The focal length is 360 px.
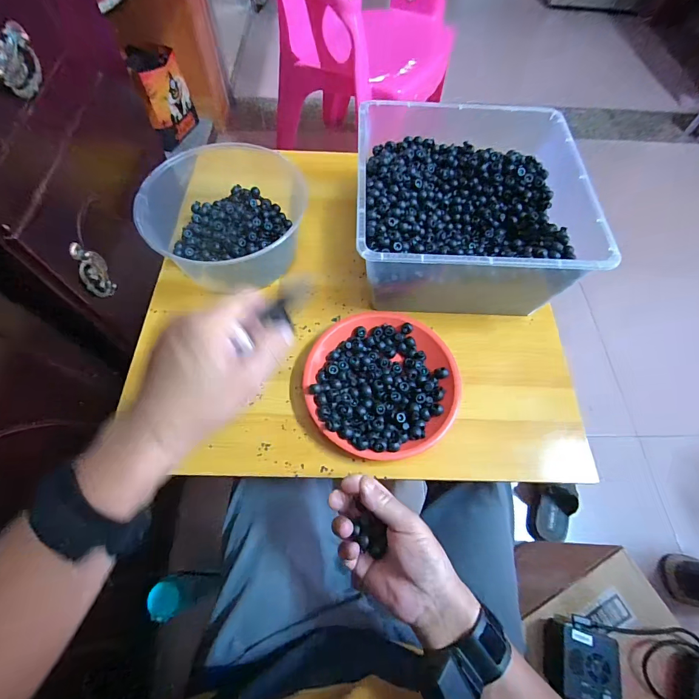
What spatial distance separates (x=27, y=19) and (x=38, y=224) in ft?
0.65

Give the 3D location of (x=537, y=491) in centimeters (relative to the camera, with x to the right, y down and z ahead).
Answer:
(44.2, 33.4, 84.8)

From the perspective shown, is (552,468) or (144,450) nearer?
(144,450)

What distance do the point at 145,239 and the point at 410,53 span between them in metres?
1.01

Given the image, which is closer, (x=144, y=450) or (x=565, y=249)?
(x=144, y=450)

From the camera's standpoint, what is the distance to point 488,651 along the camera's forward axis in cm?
29.3

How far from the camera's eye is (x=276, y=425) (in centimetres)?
45.5

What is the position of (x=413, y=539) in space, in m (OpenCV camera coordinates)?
(0.057, 0.170, 0.322)

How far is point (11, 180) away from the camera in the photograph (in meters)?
0.34

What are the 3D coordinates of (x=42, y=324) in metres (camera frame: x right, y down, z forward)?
(-0.372, -0.030, 0.437)

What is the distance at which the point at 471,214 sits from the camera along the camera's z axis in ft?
1.78

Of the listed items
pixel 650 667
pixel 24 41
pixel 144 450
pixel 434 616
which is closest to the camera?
pixel 144 450

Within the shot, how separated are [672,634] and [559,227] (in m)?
0.60

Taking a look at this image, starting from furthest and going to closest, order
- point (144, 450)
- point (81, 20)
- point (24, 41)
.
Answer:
point (81, 20), point (24, 41), point (144, 450)

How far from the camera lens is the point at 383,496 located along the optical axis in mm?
344

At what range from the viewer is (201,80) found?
1221 millimetres

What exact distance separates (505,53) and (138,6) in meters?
1.68

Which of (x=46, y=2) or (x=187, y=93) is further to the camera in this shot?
(x=187, y=93)

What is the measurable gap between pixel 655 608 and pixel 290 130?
54.32 inches

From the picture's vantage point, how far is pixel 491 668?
28.8cm

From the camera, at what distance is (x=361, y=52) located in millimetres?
802

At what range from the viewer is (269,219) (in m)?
0.56

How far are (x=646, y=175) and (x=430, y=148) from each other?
5.392 ft
